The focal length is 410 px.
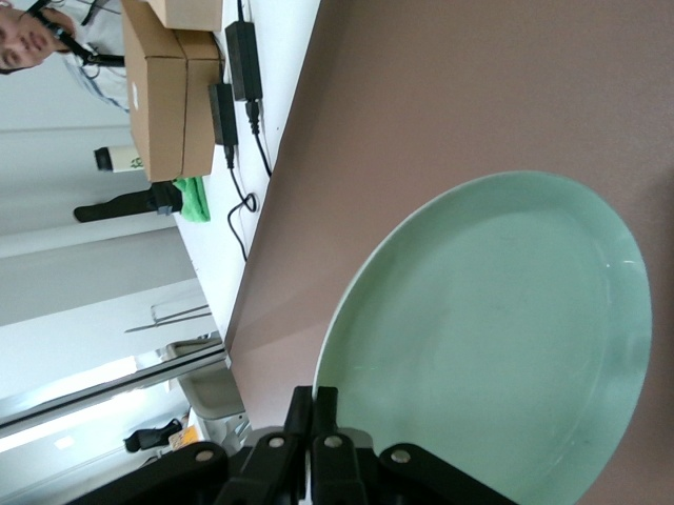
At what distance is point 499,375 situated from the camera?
0.638 ft

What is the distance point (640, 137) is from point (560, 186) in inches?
3.87

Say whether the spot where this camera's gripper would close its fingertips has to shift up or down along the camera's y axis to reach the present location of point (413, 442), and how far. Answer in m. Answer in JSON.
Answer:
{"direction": "down", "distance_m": 0.022}

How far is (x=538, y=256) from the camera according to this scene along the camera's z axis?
184 mm

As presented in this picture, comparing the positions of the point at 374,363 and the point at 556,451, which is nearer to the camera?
the point at 374,363

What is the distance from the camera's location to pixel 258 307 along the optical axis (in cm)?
83.3

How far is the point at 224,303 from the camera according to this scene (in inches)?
41.39

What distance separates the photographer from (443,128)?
0.33m

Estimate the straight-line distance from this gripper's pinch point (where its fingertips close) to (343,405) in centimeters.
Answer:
1.2

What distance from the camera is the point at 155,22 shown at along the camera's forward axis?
2.200 feet

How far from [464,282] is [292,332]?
22.23 inches

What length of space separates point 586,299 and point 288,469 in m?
0.17

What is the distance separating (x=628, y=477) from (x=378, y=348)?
0.730 ft

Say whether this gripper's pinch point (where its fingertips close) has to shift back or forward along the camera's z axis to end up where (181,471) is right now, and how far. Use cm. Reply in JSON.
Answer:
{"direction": "back", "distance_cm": 6.3}

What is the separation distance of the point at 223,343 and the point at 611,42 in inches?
44.08

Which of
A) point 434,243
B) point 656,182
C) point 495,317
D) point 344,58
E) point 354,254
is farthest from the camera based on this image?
point 354,254

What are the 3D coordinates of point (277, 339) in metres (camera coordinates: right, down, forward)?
(-0.120, 0.158, 0.783)

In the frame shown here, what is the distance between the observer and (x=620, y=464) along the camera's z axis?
0.878 ft

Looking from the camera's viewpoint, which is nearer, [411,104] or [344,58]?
[411,104]

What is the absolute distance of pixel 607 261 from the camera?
19.2 cm

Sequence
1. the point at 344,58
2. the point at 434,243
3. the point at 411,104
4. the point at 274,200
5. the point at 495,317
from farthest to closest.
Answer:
the point at 274,200, the point at 344,58, the point at 411,104, the point at 495,317, the point at 434,243

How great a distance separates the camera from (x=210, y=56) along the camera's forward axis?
680 millimetres

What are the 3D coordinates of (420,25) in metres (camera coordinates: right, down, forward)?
(0.065, -0.188, 0.329)

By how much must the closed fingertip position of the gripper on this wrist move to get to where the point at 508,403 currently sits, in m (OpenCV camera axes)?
(0.092, 0.009, 0.034)

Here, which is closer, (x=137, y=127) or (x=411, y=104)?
(x=411, y=104)

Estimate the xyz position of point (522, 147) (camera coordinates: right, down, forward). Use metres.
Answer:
(0.126, -0.075, 0.280)

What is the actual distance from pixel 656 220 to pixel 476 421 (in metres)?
0.15
